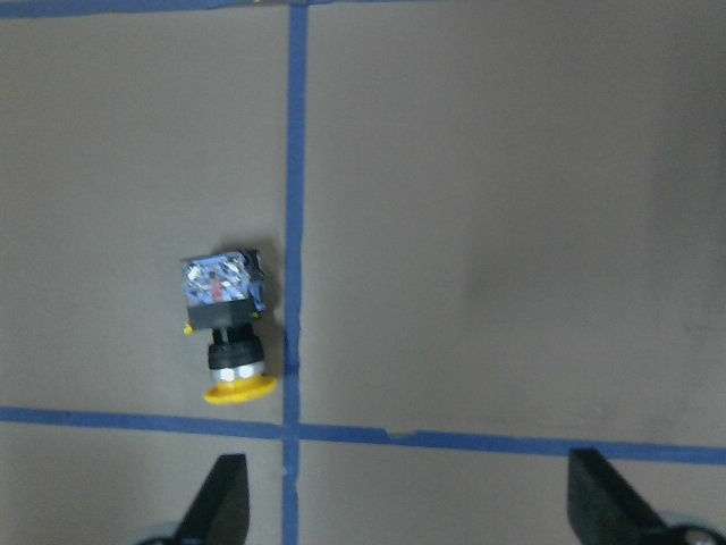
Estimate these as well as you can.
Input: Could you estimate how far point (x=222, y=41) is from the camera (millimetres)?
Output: 280
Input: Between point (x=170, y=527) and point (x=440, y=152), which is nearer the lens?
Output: point (x=440, y=152)
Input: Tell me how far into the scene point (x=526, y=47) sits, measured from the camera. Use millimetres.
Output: 261
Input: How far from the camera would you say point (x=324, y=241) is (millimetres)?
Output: 285
